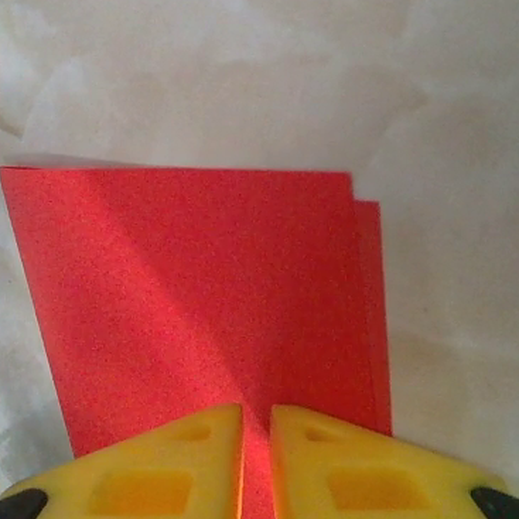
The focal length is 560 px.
In 3D, how far are the fingertips from the red paper at (x=191, y=290) in meters? Answer: 0.027
